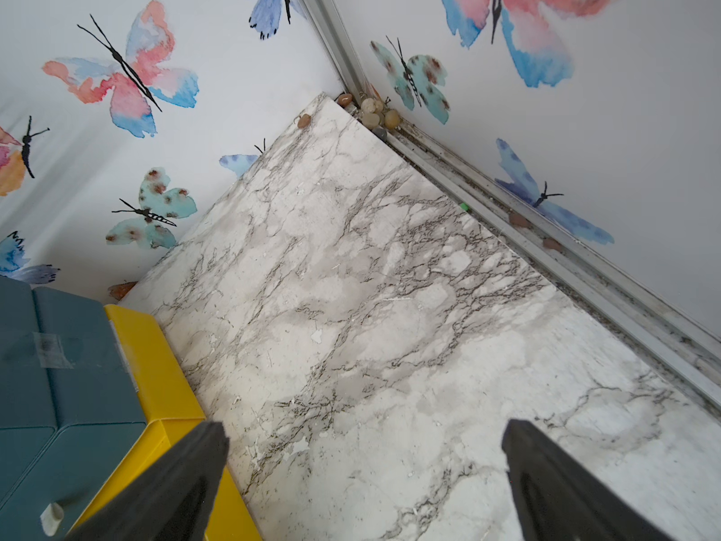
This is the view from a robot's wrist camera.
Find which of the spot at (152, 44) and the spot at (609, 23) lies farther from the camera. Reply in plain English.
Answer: It would be the spot at (152, 44).
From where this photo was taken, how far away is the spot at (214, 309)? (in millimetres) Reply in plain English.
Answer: 434 millimeters or so.
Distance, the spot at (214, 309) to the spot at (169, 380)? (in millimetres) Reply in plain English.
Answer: The distance is about 100 millimeters.
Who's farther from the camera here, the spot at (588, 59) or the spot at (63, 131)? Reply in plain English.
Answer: The more distant is the spot at (63, 131).
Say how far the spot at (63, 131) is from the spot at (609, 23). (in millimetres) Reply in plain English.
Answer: Just about 542 millimeters.
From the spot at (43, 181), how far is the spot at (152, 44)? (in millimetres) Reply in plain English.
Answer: About 221 millimeters.
